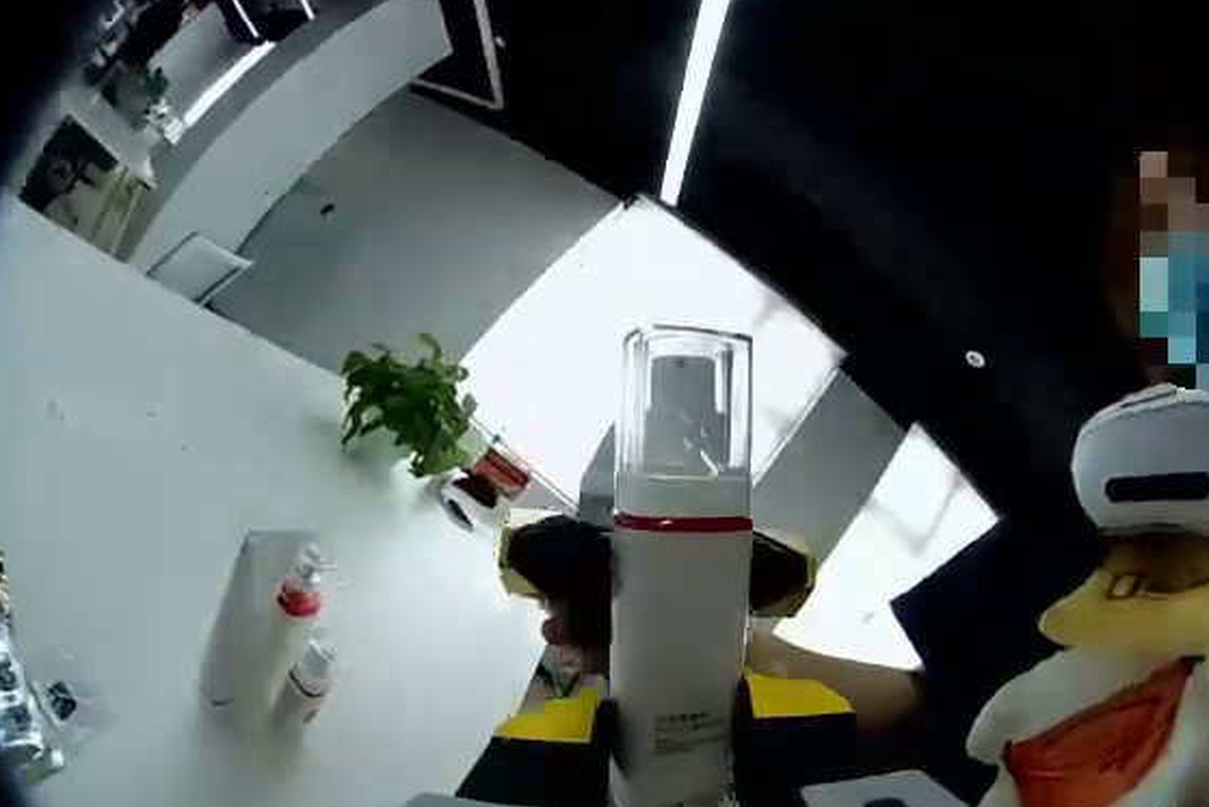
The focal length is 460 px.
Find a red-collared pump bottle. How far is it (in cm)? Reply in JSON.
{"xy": [684, 526], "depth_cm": 9.4}
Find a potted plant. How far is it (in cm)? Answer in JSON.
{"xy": [401, 405], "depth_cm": 90.0}
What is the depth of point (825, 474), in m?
2.70
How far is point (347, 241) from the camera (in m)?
2.31
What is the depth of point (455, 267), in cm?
246.3
